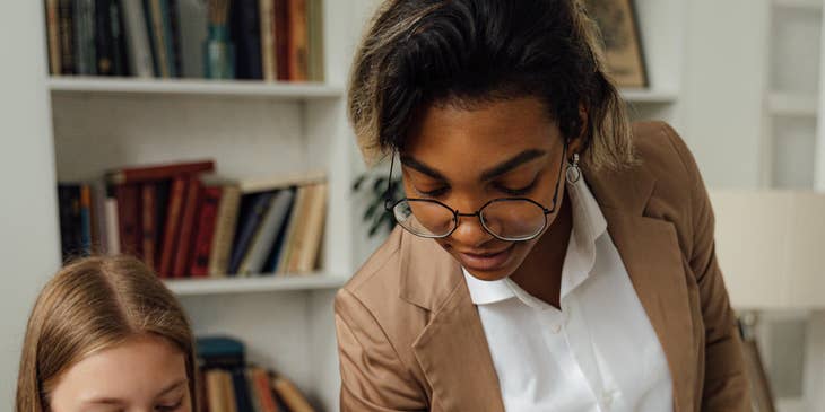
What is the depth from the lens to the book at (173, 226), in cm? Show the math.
Edges: (180, 177), (162, 277)
Actual span across the view: about 25.6 cm
Apparent span = sqrt((180 - 162)^2 + (277 - 177)^2) = 102 px
Focal length: about 730 px
Depth = focal length * actual span / apparent span = 730 * 25.6 / 102 = 183.2 cm
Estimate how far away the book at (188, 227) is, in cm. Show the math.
Edges: (197, 177), (178, 277)
Actual span across the view: about 25.6 cm
Apparent span = sqrt((197 - 178)^2 + (277 - 177)^2) = 102 px
Depth = focal length * actual span / apparent span = 730 * 25.6 / 102 = 183.2 cm
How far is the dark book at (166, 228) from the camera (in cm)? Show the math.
Edges: (172, 179), (163, 277)
Actual span across the view: about 24.9 cm
Apparent span = sqrt((172 - 163)^2 + (277 - 179)^2) = 98 px
Depth = focal length * actual span / apparent span = 730 * 24.9 / 98 = 185.5 cm
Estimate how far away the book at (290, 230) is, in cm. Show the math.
Edges: (306, 187), (281, 274)
Actual span across the view: about 24.2 cm
Apparent span = sqrt((306 - 281)^2 + (274 - 187)^2) = 91 px
Depth = focal length * actual span / apparent span = 730 * 24.2 / 91 = 194.1 cm
